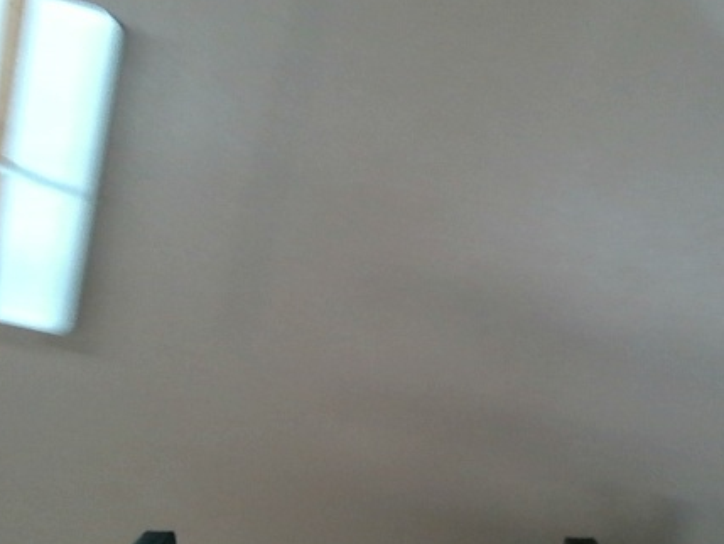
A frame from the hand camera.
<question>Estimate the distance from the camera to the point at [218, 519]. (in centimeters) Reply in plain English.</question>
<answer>Close to 55.1 centimetres.</answer>
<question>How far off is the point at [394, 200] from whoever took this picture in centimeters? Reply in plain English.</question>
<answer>53.2 centimetres.</answer>
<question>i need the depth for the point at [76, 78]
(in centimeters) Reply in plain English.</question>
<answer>Somewhere near 50.4 centimetres.</answer>
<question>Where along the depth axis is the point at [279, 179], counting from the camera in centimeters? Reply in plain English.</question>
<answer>Its depth is about 52.6 centimetres.</answer>
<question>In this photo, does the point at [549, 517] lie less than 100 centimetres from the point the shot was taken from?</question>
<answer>yes</answer>
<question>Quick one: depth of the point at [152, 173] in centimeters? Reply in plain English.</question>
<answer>Its depth is about 51.9 centimetres.</answer>
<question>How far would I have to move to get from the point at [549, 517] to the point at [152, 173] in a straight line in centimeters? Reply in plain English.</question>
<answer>They're about 44.7 centimetres apart.</answer>
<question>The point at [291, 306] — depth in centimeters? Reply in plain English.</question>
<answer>Approximately 53.6 centimetres.</answer>
